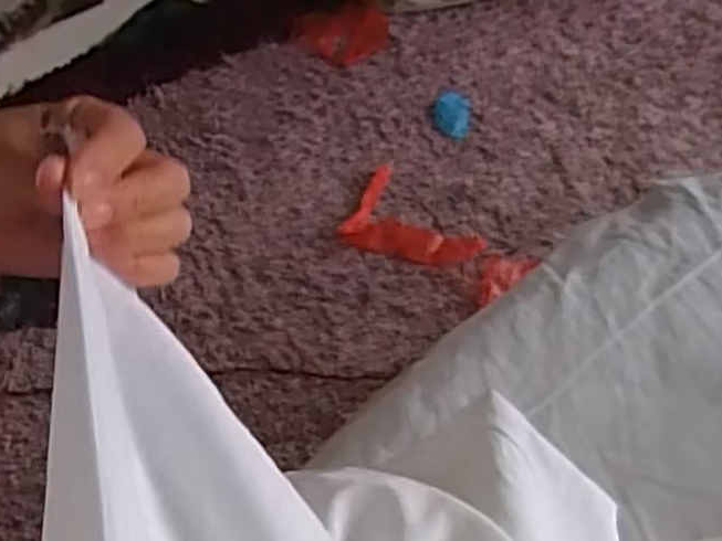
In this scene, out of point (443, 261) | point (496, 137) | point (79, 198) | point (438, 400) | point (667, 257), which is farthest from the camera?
point (496, 137)

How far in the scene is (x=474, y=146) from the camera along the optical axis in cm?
168.9

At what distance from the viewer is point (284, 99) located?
5.841 feet

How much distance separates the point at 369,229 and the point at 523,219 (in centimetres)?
28.0

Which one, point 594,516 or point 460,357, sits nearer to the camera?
point 594,516

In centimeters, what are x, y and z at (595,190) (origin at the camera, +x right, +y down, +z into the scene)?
(43.3, -14.8, 161.6)

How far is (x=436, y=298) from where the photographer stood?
1.464 metres

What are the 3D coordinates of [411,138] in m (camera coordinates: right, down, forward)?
(0.099, -0.258, 1.712)

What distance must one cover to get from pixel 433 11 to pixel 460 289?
2.483 feet

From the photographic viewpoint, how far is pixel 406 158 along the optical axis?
66.38 inches

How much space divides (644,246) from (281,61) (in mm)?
1167

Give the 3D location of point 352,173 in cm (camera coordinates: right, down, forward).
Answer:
(-1.6, -18.0, 163.4)

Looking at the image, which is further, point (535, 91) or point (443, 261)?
point (535, 91)

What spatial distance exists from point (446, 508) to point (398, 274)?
110.2 cm

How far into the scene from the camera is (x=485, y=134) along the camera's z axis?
1.695 meters

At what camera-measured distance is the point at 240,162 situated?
65.45 inches

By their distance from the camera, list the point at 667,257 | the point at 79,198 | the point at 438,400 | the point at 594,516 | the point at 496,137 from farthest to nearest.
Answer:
the point at 496,137
the point at 667,257
the point at 438,400
the point at 594,516
the point at 79,198

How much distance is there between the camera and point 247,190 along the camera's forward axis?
1.625 m

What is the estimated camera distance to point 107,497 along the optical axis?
25.3 cm

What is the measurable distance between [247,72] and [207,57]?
0.322 ft

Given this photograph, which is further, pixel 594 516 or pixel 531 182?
pixel 531 182

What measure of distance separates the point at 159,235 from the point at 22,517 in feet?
3.471

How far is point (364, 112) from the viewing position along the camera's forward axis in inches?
69.84
